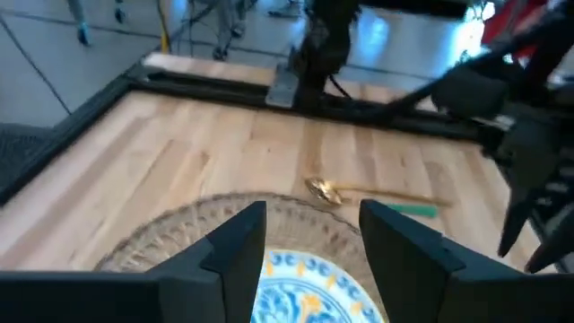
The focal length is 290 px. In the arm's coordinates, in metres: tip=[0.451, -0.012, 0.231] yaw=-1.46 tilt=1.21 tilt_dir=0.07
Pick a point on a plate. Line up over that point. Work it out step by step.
Plate: at (309, 292)
Where the gripper would land: below the picture
Offset right in the picture ≈ 0.032 m
Offset up in the picture ≈ 0.076 m
Picture right, in the arm's axes = (cos(yaw), sin(yaw)) = (cos(-1.46), sin(-1.46)) = (0.111, -0.994)
Picture up, in the arm's axes = (-sin(yaw), cos(yaw)) = (0.994, 0.111)
Move = offset right × picture right + offset up × picture up = 0.032 × (0.111, -0.994) + 0.076 × (0.994, 0.111) = (0.079, -0.023) m
Target = tip + move = (0.451, -0.012) + (0.079, -0.023) = (0.530, -0.035) m
Length of the move = √(0.079² + (-0.023)²) = 0.082 m
Lined up before moving (within 0.02 m)? 0.082 ≥ 0.02, so no
